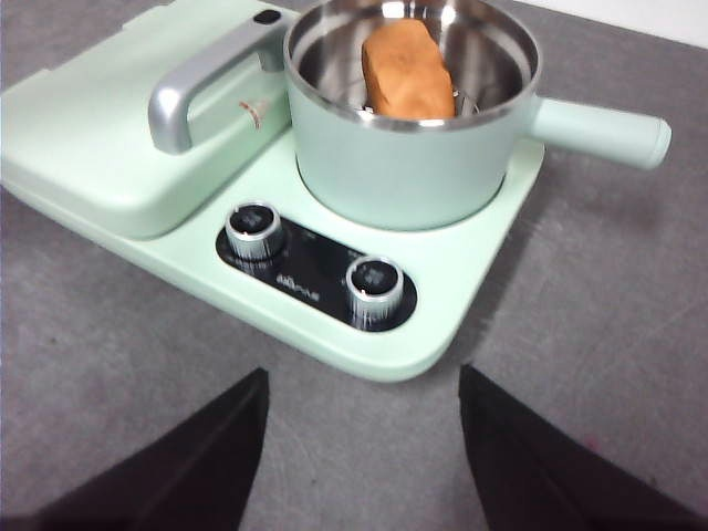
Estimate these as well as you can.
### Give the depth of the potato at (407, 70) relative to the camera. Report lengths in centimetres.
30.9

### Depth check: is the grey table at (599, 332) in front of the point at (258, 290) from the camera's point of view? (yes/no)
no

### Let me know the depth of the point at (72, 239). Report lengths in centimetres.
38.9

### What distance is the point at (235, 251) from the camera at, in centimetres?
30.8

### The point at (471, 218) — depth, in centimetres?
33.7

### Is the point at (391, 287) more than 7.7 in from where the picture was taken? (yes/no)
yes

